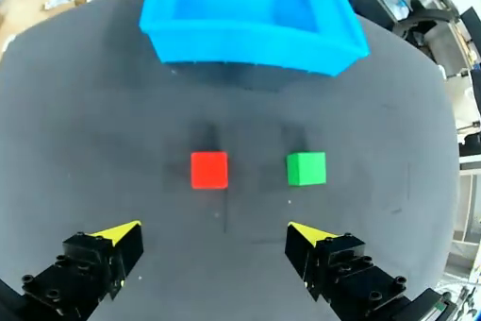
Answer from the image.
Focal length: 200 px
Q1. Is the breadth of the red cube at (208, 165) smaller than 68 mm?
A1. Yes

Q2. distance camera the red cube at (208, 165)
A2. 168 mm

Q3. distance from camera to the blue box?
A3. 216 mm

